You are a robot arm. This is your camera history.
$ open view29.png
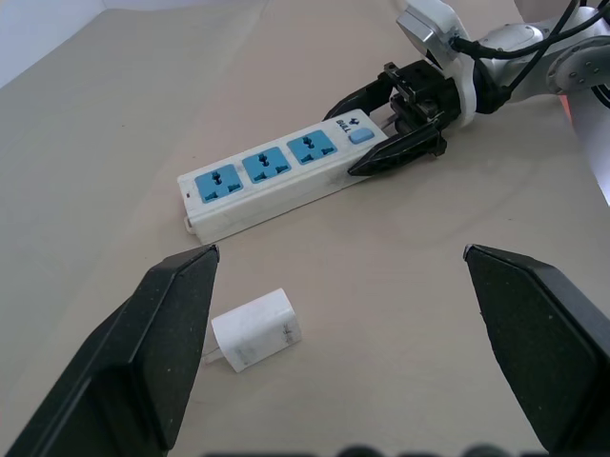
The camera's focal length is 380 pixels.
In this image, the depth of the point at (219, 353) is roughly 229 mm.
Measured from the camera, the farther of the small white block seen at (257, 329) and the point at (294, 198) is the point at (294, 198).
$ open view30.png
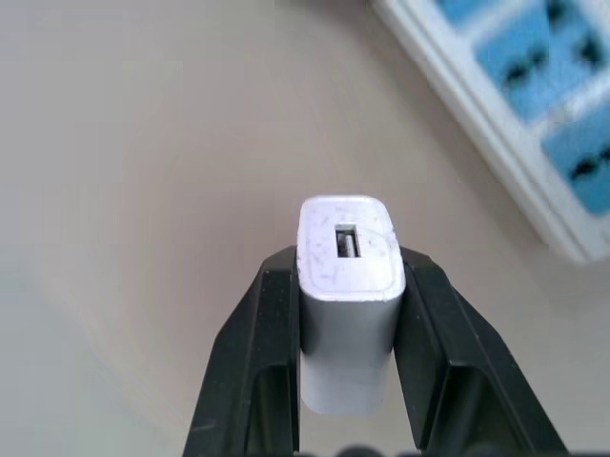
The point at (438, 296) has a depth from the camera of 73 mm.
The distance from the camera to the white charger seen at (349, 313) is 76 mm.
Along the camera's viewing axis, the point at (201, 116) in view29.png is 420 mm out.
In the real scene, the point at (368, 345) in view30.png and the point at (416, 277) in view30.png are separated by 19 mm, point to point.
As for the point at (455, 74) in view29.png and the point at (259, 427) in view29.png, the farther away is the point at (455, 74) in view29.png.
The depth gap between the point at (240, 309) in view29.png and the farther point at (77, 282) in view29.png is 77 mm.
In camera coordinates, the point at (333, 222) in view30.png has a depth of 88 mm.
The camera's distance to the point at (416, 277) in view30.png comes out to 79 mm.
